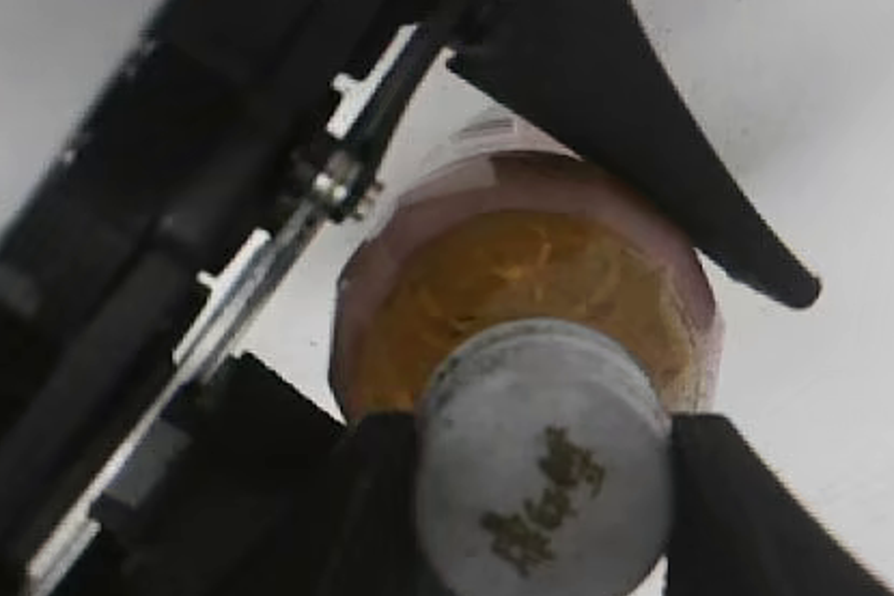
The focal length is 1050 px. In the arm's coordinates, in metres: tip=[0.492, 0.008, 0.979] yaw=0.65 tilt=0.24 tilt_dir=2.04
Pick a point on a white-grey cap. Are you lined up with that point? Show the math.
White-grey cap: pixel (543, 465)
Going straight down, the gripper lands at: (546, 497)
Gap right in the image ≈ -0.001 m
Gap up in the image ≈ 0.009 m
Image right, in the arm's axes = (cos(yaw), sin(yaw)) = (cos(0.65), sin(0.65)) = (0.796, 0.605)
Image up, in the arm's axes = (-sin(yaw), cos(yaw)) = (-0.605, 0.796)
Move = gap right × image right + gap up × image up = -0.001 × (0.796, 0.605) + 0.009 × (-0.605, 0.796) = (-0.006, 0.007) m
Target = tip + move = (0.492, 0.008) + (-0.006, 0.007) = (0.486, 0.015) m
Length of the move = √((-0.006)² + 0.007²) = 0.009 m
Lined up (within 0.02 m)? 0.009 < 0.02, so yes
